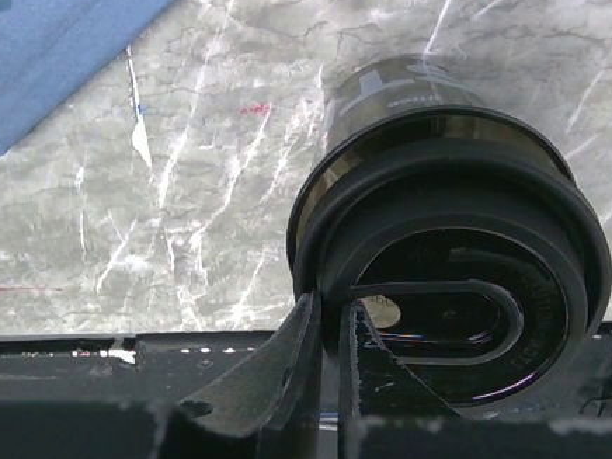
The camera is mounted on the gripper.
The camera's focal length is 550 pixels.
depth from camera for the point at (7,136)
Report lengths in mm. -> 235 millimetres
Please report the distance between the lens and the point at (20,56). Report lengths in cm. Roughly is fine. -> 22 centimetres
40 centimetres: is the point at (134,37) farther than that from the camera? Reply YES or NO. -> NO
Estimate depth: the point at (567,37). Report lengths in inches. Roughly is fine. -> 9 inches
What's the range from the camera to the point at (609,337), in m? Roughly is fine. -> 0.31 metres
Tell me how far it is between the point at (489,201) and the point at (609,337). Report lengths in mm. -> 244 millimetres
